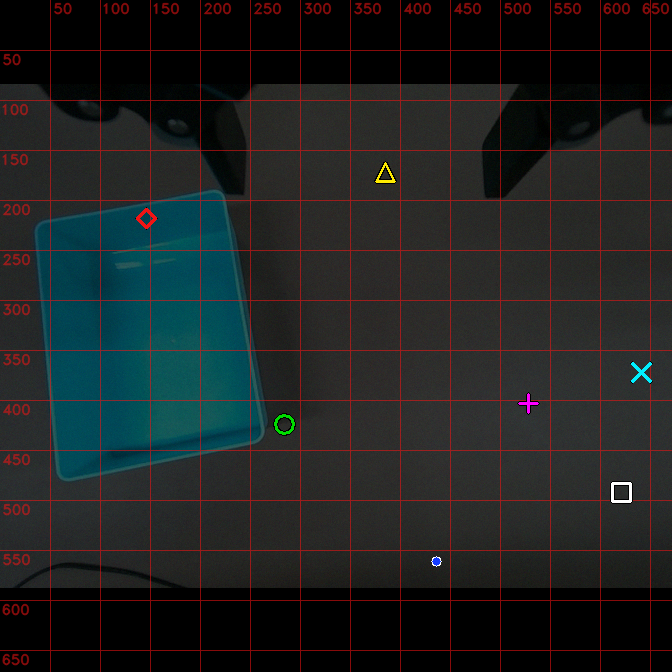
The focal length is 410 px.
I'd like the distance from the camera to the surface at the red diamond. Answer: 53.9cm
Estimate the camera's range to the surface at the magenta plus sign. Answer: 58.4cm
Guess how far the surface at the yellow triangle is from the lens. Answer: 63.6cm
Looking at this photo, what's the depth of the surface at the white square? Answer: 56.7cm
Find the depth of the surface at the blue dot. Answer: 54.9cm
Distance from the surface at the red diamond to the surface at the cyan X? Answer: 73.7cm
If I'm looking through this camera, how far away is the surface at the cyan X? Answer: 59.3cm
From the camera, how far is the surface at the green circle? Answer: 57.4cm
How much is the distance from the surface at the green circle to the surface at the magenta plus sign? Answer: 35.2cm
